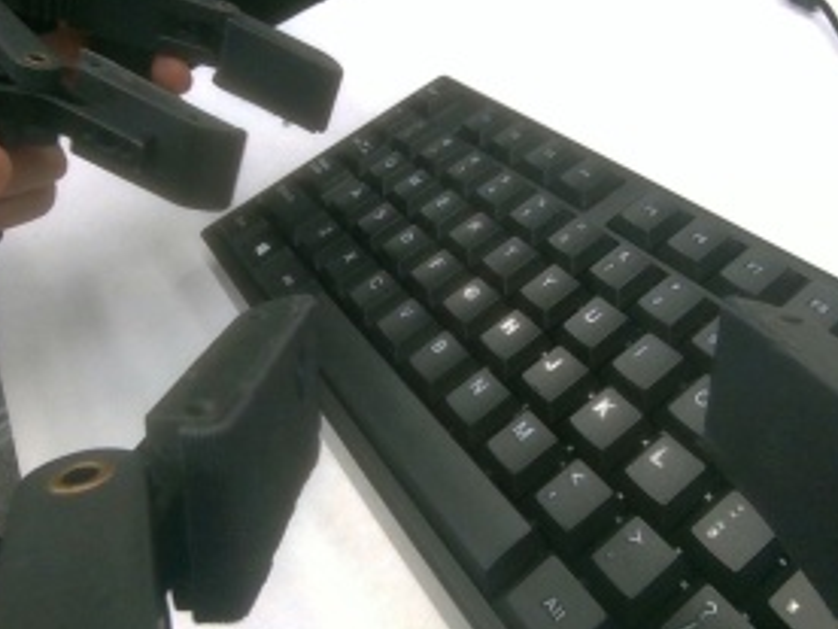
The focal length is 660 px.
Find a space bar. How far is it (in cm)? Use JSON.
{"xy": [484, 530], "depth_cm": 15.3}
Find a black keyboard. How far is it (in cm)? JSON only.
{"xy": [523, 274], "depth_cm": 20.3}
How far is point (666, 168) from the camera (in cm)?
25.0
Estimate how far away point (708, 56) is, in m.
0.293
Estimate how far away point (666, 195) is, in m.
0.210
